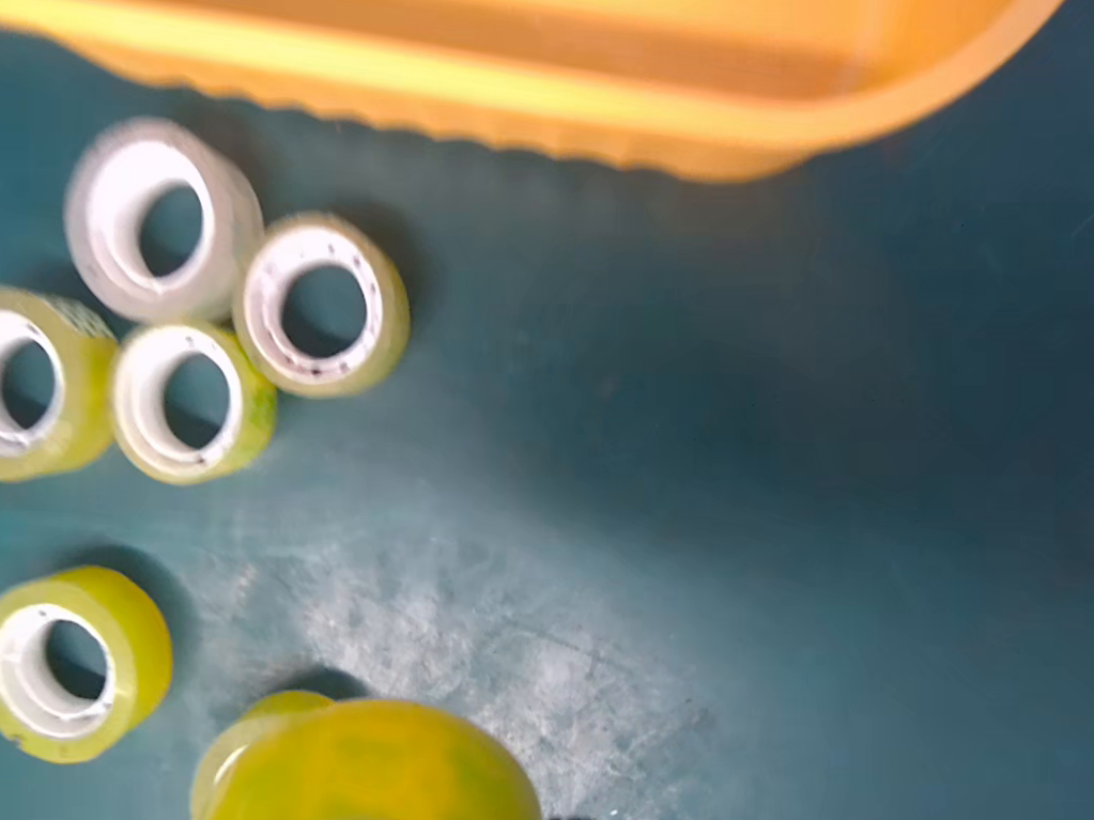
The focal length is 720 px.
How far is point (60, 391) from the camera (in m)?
0.189
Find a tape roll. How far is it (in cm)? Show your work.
Pixel: (62, 726)
Endpoints: (16, 586), (125, 731)
Apparent size = sqrt((125 - 16)**2 + (731 - 586)**2) = 181 px
True size ~ 4.7 cm
Depth = focal length * true size / apparent size = 720 * 4.7 / 181 = 18.7 cm
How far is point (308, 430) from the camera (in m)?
0.199
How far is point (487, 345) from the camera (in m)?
0.192
